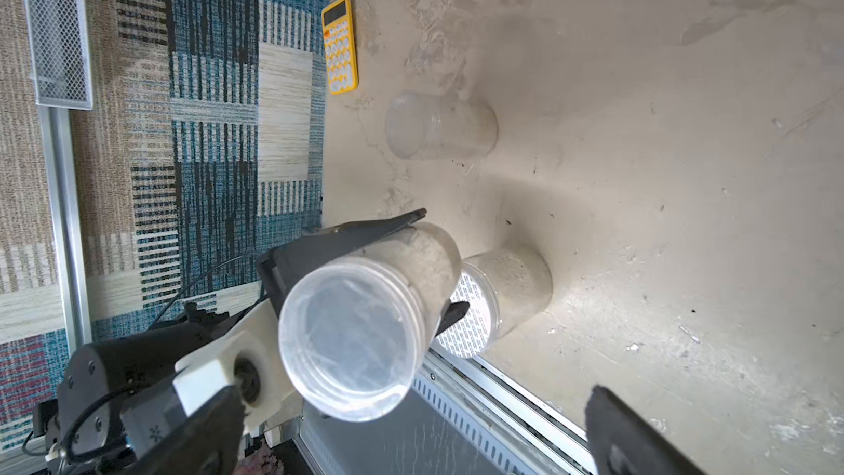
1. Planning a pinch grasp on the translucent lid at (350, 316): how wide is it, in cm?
Probably around 5.3 cm.
